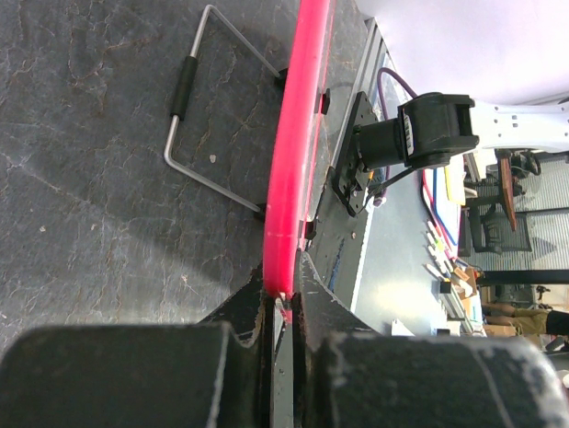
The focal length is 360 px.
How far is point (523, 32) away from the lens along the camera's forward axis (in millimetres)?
623

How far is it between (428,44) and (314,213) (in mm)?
498

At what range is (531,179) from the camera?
13.254ft

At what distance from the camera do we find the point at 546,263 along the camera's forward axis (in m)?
3.868

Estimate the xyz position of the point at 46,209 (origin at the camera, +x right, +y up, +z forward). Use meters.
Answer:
(-0.126, 0.002, 0.191)

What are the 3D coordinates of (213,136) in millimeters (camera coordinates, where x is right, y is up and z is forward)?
(-58, 64, 297)

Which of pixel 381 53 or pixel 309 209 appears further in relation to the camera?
pixel 381 53

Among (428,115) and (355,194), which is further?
(355,194)

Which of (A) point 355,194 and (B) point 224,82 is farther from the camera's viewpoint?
(A) point 355,194

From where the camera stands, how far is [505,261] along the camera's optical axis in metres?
4.008

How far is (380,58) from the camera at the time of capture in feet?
2.192

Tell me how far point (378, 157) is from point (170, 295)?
13.44 inches

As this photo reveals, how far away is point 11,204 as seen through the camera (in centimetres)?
17.9

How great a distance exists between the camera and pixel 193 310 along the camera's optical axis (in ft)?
0.858

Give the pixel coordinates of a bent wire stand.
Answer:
(184, 86)

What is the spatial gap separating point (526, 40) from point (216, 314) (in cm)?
78.8

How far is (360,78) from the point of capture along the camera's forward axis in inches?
22.93

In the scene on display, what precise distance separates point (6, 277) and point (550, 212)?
4831 millimetres
